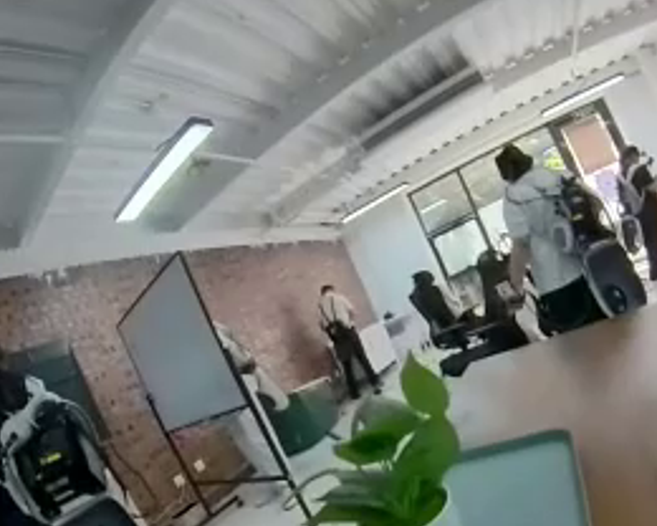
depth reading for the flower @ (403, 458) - 0.27 metres
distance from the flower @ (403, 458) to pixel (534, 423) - 0.39 metres
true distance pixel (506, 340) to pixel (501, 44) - 3.23 metres
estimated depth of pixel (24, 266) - 2.84 metres
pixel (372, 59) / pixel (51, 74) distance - 2.27 metres
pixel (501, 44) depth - 3.72 metres
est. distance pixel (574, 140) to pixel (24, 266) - 6.56 metres
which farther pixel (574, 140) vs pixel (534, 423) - pixel (574, 140)
